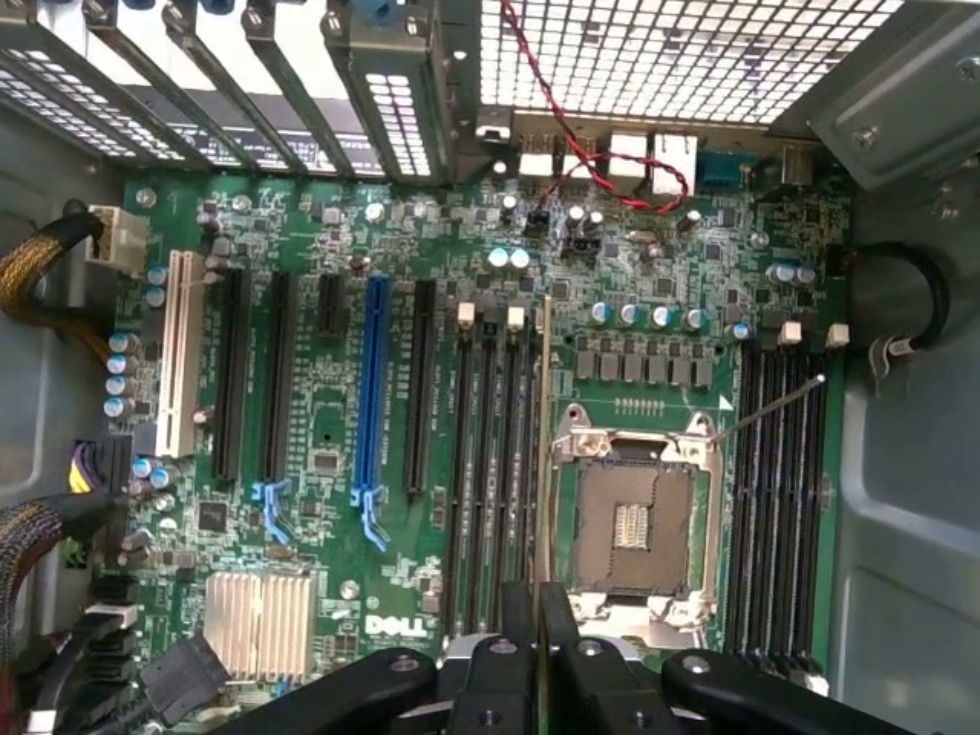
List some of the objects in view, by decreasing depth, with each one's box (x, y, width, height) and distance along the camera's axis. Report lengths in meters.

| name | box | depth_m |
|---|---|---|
| black memory slot | [514, 331, 25, 249] | 0.262 |
| black memory slot | [490, 335, 31, 296] | 0.262 |
| black memory slot | [724, 343, 36, 309] | 0.262 |
| black memory slot | [747, 352, 35, 303] | 0.262 |
| black memory slot | [793, 355, 34, 303] | 0.262 |
| green motherboard | [112, 173, 738, 533] | 0.262 |
| black memory slot | [769, 349, 38, 314] | 0.261 |
| black memory slot | [443, 332, 30, 307] | 0.261 |
| black expansion slot | [317, 274, 31, 64] | 0.258 |
| black expansion slot | [404, 280, 32, 222] | 0.258 |
| black memory slot | [259, 273, 40, 209] | 0.257 |
| black expansion slot | [213, 270, 38, 211] | 0.255 |
| blue expansion slot | [351, 276, 39, 275] | 0.255 |
| silver heatsink | [204, 573, 110, 110] | 0.255 |
| white expansion slot | [156, 251, 49, 207] | 0.249 |
| black cable connector | [139, 634, 91, 93] | 0.209 |

